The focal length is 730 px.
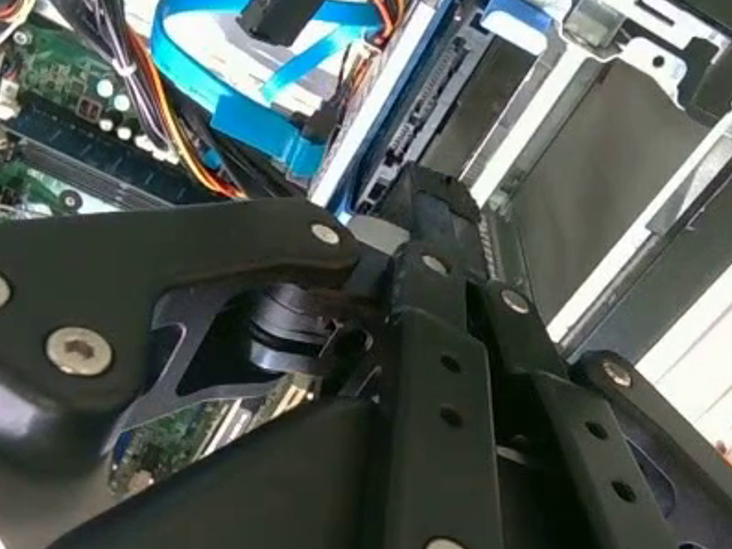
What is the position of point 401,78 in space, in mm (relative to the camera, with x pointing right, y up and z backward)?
(10, 55, -202)

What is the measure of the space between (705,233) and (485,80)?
70 mm

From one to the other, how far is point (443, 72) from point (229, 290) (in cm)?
11.5

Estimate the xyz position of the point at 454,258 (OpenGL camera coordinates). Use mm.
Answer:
(16, 3, -132)

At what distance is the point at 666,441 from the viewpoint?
0.362 ft

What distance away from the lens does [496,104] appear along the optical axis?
19.6 centimetres

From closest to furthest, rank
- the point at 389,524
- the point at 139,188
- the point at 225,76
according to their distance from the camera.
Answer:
the point at 389,524 < the point at 225,76 < the point at 139,188

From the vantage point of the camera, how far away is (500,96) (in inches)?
7.67

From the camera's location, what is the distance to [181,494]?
0.230 feet

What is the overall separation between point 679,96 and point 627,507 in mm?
134

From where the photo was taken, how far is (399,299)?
10.9 centimetres

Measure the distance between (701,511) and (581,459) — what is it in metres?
0.028

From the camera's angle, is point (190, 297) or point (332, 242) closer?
point (190, 297)

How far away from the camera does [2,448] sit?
0.070m

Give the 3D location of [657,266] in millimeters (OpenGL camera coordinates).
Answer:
(79, 2, -196)

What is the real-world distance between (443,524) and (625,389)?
5.8 centimetres

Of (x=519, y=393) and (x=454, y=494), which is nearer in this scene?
(x=454, y=494)

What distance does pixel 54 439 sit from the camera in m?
0.070

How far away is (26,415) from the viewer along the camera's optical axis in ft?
0.223

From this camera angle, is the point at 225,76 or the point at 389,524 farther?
the point at 225,76

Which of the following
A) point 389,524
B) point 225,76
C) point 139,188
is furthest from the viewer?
point 139,188

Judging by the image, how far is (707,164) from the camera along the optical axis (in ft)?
0.606

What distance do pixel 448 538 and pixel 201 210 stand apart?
5.9 cm
